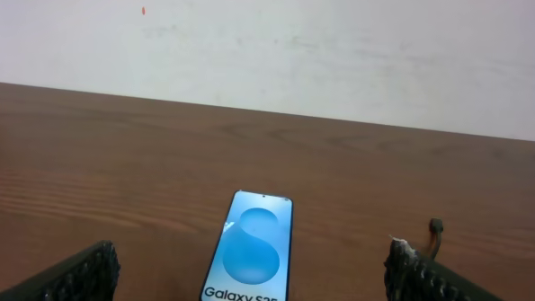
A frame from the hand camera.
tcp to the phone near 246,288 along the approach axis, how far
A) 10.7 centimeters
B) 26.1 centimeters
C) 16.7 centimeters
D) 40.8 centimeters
A) 10.7 centimeters
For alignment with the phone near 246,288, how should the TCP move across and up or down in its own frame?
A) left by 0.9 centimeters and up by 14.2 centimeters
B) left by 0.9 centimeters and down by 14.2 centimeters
B) left by 0.9 centimeters and down by 14.2 centimeters
